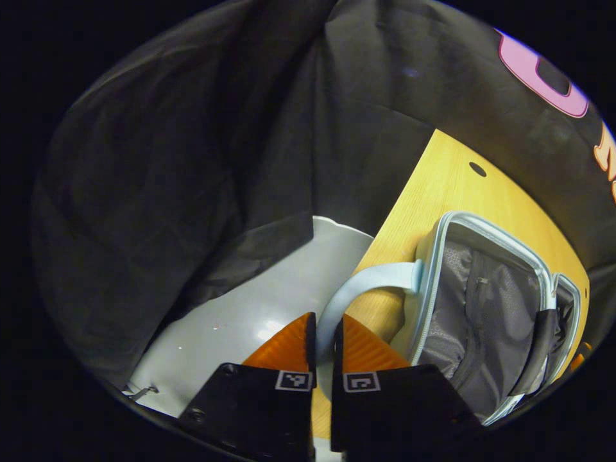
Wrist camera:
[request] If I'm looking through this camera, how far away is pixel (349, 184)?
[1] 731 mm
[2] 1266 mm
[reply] 1
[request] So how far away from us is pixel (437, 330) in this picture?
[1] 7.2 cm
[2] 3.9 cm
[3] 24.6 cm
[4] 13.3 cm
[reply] 4
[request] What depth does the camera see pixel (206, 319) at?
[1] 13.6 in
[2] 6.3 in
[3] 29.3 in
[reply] 3
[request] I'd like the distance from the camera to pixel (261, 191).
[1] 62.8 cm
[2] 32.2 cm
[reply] 1
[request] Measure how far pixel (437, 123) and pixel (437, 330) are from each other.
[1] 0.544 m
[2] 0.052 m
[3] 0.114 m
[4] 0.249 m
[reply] 1
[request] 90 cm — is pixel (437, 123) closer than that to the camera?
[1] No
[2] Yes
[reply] 2
